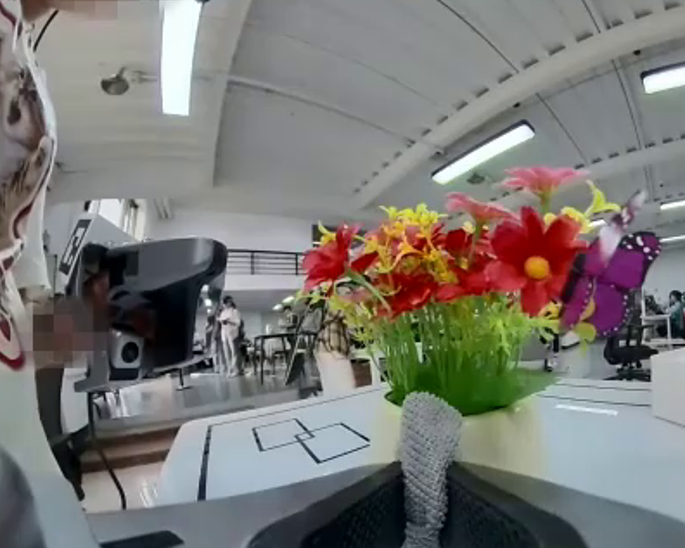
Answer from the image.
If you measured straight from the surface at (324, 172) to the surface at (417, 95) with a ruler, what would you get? 159.1 cm
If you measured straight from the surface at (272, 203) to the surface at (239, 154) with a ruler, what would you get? 92.3 cm
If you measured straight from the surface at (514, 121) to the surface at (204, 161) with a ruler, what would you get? 320.1 cm
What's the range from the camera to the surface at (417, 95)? 220.5 cm
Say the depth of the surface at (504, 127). 238.0 cm
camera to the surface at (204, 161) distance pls 278.6 cm
